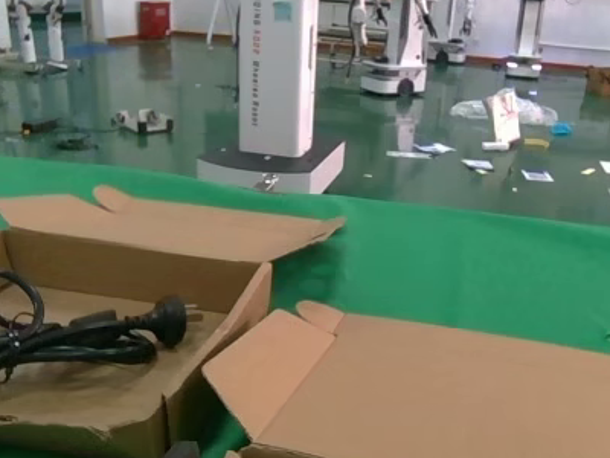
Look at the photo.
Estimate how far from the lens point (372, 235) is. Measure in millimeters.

683 millimeters

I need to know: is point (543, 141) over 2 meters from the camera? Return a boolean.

true

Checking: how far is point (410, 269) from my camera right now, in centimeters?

60.8 centimeters

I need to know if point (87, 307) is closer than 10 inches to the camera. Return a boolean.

false

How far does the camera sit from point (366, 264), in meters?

0.616 meters

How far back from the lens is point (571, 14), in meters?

6.402 meters

